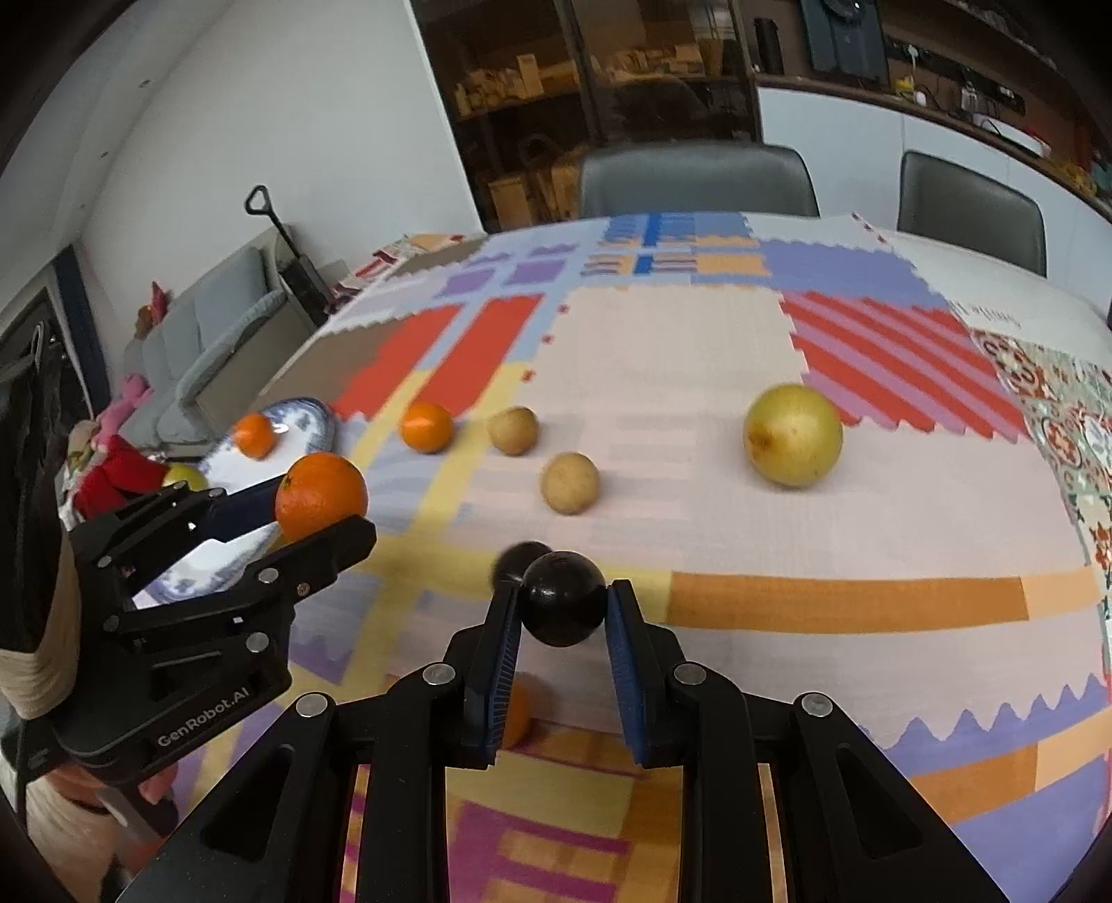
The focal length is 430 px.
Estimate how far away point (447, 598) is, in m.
0.189
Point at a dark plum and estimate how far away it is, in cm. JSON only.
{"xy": [563, 599], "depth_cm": 11.0}
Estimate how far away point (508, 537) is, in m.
0.205
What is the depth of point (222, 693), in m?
0.068
